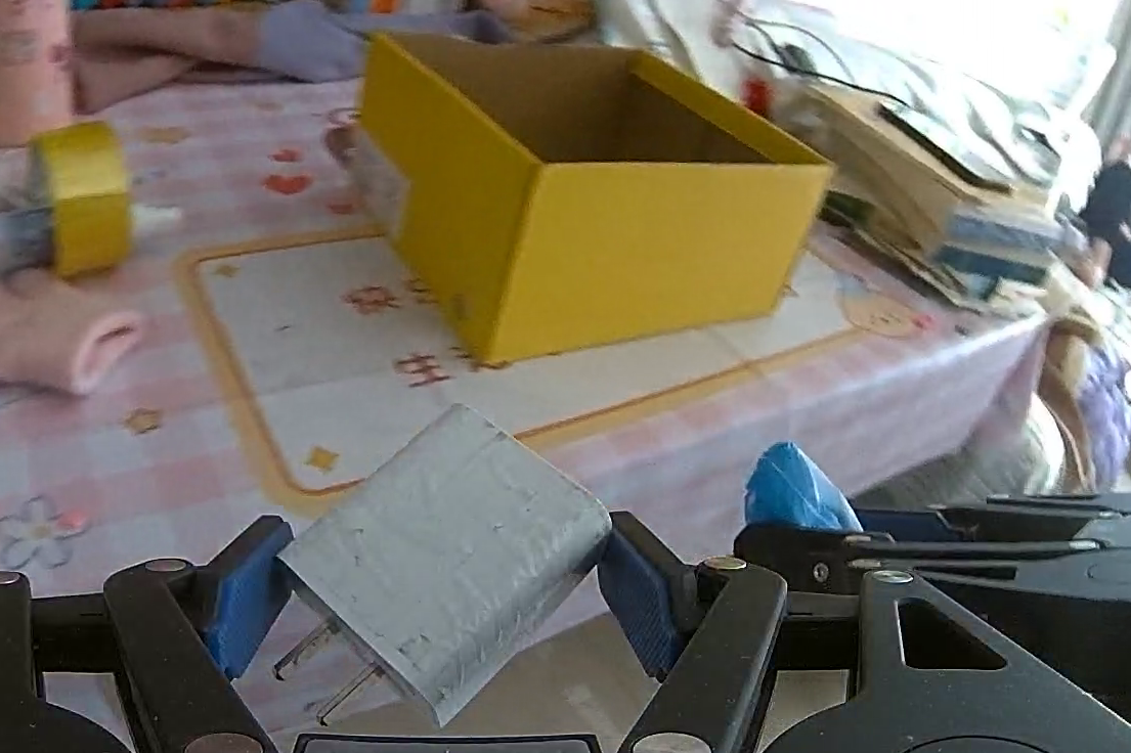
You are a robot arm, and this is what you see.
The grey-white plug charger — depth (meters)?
Around 0.123 m
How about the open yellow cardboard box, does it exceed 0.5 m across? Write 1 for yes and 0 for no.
0
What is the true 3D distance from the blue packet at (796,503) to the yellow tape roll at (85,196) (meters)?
Around 0.337 m
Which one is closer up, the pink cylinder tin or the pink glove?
The pink glove
